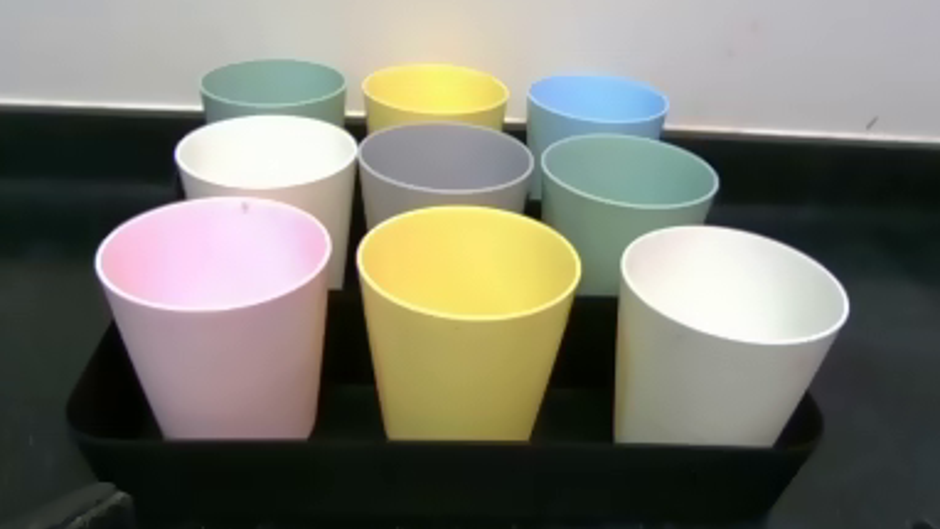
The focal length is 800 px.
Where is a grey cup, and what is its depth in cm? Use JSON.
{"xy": [441, 171], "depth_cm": 36.9}
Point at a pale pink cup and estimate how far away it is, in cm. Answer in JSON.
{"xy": [217, 316], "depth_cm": 23.6}
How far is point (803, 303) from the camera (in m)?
0.28
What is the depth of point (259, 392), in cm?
26.2
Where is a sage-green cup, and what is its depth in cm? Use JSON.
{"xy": [628, 180], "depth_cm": 36.5}
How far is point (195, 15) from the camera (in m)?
0.44
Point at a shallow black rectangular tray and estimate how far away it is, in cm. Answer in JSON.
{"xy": [441, 471], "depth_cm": 26.9}
